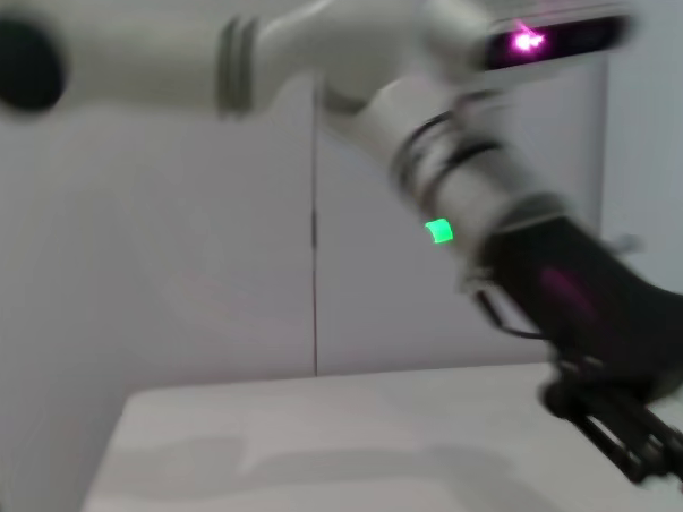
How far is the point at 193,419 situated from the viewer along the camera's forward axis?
683 millimetres

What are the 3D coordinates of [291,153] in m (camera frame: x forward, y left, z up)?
(0.777, 0.056, 0.116)

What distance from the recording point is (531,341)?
2.866 feet

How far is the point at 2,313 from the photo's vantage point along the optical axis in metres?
0.77

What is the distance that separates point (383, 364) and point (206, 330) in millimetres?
217

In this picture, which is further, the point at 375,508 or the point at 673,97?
the point at 673,97

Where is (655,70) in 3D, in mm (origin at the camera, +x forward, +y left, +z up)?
(758, -345, 204)

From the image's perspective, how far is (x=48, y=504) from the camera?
80.2 centimetres

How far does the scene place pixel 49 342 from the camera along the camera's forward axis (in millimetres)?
775

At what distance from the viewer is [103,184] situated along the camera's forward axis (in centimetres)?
75.6

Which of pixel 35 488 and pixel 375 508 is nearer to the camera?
pixel 375 508

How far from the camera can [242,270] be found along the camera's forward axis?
79.2 centimetres

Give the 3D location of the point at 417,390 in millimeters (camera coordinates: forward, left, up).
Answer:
(770, -85, -151)

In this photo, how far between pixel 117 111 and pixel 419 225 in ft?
1.19

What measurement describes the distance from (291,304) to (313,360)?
0.07 metres

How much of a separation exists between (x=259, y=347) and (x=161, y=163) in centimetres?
23.9

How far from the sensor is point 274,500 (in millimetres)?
531

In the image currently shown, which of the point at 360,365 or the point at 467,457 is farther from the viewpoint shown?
the point at 360,365

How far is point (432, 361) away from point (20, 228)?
1.632 ft

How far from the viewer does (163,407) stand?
2.324 feet

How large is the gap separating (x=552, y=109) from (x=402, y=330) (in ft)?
1.05
